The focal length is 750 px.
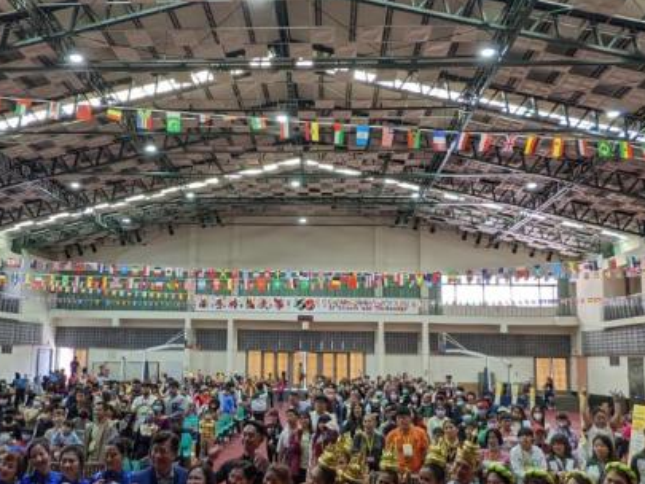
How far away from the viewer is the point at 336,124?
1372cm

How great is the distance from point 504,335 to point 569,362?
9.34 ft

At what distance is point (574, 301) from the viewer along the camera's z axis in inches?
1241

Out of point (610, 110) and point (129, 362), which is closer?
point (610, 110)

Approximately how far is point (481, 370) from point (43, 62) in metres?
21.9

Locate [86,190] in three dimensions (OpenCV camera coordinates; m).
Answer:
(-8.32, -1.80, 25.98)

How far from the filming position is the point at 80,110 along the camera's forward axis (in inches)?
496

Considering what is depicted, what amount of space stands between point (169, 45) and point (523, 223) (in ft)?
58.2

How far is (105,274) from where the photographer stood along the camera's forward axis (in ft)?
100

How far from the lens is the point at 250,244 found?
33058 millimetres

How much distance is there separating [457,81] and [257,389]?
9.97 metres

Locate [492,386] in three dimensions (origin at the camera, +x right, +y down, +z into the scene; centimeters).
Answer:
(637, 547, 2880)

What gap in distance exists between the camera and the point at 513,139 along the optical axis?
15165mm

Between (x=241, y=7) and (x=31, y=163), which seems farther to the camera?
(x=31, y=163)

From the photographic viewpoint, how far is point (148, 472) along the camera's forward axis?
16.7ft

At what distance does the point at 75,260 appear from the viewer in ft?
110

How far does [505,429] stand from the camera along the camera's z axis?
10.4 metres

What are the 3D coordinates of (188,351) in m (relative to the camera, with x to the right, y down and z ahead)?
(-5.62, 4.54, 30.88)

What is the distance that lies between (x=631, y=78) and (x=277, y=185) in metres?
14.5

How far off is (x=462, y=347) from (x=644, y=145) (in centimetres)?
1819

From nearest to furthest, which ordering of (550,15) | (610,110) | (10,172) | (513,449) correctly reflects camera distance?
(513,449) → (550,15) → (610,110) → (10,172)

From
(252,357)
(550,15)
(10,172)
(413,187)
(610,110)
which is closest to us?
(550,15)

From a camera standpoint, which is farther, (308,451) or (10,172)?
(10,172)
